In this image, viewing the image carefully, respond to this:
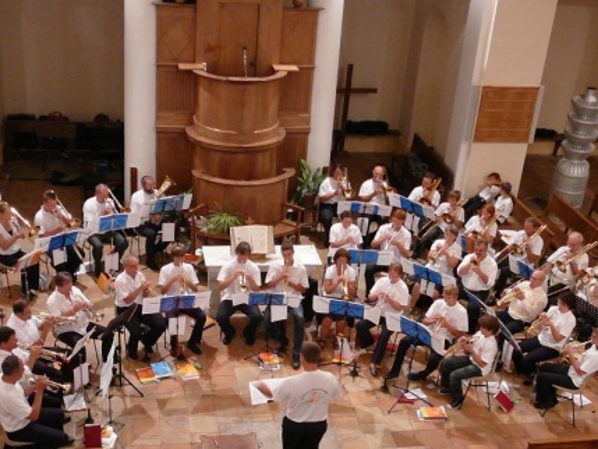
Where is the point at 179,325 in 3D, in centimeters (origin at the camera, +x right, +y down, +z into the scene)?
(-145, 123, 932)

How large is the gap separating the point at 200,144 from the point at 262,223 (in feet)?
5.30

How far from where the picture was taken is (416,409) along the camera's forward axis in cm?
926

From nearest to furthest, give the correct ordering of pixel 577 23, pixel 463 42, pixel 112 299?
pixel 112 299
pixel 463 42
pixel 577 23

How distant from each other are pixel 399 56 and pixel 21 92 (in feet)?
26.3

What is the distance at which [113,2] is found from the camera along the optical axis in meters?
15.3

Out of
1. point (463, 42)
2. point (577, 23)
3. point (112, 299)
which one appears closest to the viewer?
point (112, 299)

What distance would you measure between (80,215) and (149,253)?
87.2 inches

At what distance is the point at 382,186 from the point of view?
12518 millimetres

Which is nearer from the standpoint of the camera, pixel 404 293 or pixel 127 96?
pixel 404 293

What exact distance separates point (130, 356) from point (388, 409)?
3.25 meters

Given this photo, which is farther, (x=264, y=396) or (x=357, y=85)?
(x=357, y=85)

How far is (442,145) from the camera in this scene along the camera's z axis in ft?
50.5

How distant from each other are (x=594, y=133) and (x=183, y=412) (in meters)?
9.53

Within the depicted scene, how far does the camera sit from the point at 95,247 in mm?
11346

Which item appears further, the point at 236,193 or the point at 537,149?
the point at 537,149

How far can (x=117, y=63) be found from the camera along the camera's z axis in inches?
625

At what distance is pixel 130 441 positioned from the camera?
8.31m

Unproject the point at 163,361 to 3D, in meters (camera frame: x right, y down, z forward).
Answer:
(-1.70, 1.73, 9.66)

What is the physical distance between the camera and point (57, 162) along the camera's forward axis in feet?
50.9

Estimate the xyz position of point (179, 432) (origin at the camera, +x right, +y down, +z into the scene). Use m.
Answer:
(-1.33, 2.31, 8.50)

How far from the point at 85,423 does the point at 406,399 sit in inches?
148

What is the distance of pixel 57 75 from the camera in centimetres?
1573
